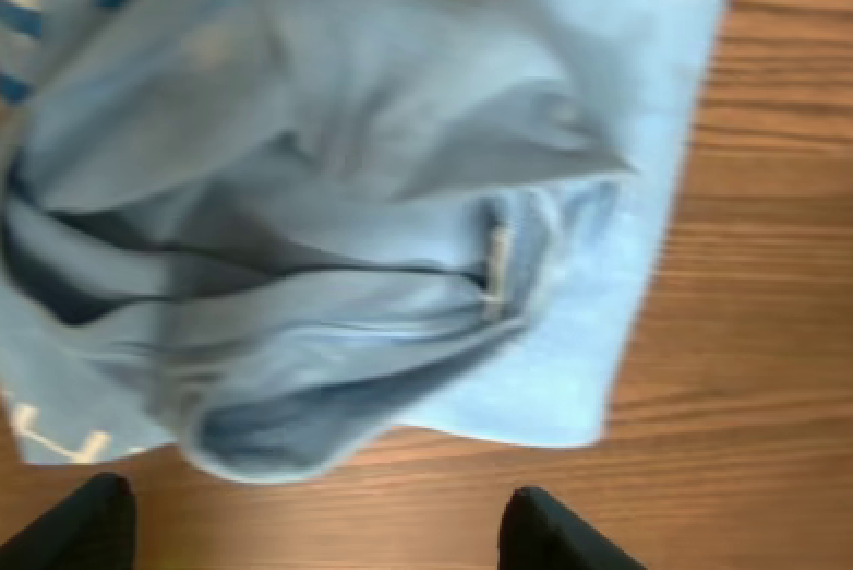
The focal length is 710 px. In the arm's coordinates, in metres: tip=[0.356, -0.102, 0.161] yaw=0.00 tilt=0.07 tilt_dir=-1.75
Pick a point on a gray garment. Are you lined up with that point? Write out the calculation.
Gray garment: pixel (317, 186)
Where the gripper would land: (327, 162)
Gap right in the picture ≈ -0.003 m
Gap up in the picture ≈ -0.011 m
Picture right, in the arm's axes = (cos(yaw), sin(yaw)) = (cos(0.00), sin(0.00)) = (1.000, 0.000)
Picture up, in the arm's axes = (-sin(yaw), cos(yaw)) = (0.000, 1.000)
Move = gap right * picture right + gap up * picture up = -0.003 * (1.000, 0.000) + (-0.011) * (0.000, 1.000) = (-0.003, -0.011) m
Target = tip + move = (0.356, -0.102) + (-0.003, -0.011) = (0.353, -0.113) m
Distance to move = sqrt((-0.003)^2 + (-0.011)^2) = 0.011 m
Lined up (within 0.02 m)? 0.011 < 0.02, so yes
